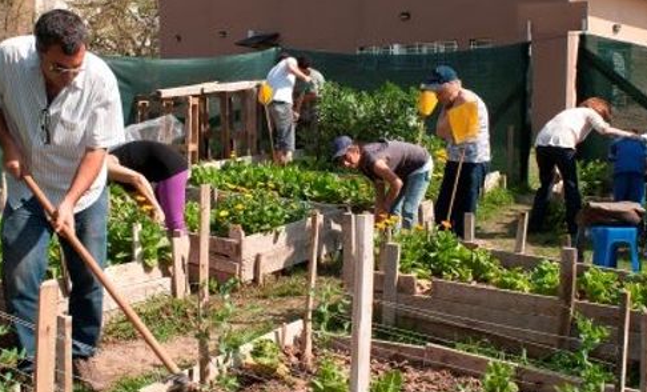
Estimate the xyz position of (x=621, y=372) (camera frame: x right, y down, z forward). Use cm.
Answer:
(126, 74, 372)

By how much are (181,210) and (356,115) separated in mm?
4892

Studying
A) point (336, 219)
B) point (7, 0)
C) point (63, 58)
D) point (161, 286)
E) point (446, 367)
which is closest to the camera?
point (63, 58)

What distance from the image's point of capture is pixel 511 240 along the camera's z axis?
327 inches

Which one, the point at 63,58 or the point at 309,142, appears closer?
the point at 63,58

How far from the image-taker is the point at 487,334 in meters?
5.14

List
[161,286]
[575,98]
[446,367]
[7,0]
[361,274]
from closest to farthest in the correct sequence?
[361,274], [446,367], [161,286], [575,98], [7,0]

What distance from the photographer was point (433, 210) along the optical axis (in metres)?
7.86

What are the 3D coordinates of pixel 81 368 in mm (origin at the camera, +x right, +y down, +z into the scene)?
(-1219, 870, 4514)

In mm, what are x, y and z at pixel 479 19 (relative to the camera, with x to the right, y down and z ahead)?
(2862, -3228, 16090)

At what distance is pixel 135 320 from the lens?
12.5ft

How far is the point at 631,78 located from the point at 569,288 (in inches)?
269

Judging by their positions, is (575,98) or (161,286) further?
(575,98)

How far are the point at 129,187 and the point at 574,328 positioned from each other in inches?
132

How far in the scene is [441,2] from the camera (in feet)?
55.1

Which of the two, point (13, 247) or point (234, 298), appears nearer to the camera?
point (13, 247)

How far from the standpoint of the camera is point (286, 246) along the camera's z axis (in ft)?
22.7

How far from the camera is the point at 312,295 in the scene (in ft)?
15.6

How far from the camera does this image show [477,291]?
5.16 metres

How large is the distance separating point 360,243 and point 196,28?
21548 mm

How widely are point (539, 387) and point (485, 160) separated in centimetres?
325

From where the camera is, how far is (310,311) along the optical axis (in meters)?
4.80

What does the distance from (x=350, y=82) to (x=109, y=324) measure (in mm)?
8208
